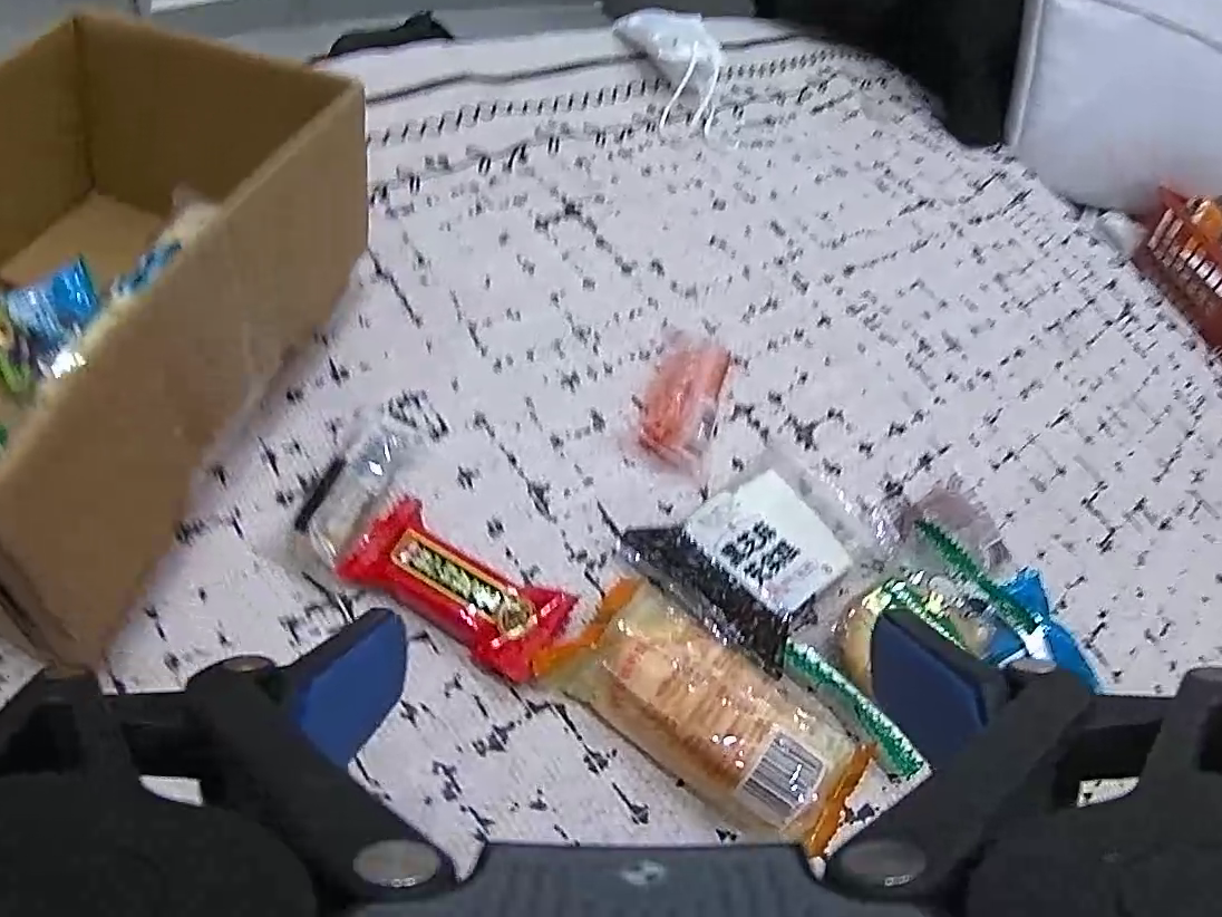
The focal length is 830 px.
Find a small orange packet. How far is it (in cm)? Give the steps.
Position in the image: (686, 393)
Opposite edges: (644, 387), (716, 412)
Apparent size = √((716 - 644)² + (412 - 387)²) = 76 px
Actual size ≈ 3.0 cm
Depth = focal length · actual size / apparent size = 830 · 3.0 / 76 = 32.8 cm
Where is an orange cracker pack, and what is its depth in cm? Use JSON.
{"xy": [719, 705], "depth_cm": 23.4}
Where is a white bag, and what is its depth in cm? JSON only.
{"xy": [1165, 25], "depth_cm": 49.6}
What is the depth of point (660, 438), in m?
0.315
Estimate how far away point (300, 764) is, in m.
0.073
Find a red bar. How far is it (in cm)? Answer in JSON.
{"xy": [452, 582], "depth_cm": 24.9}
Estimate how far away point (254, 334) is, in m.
0.245
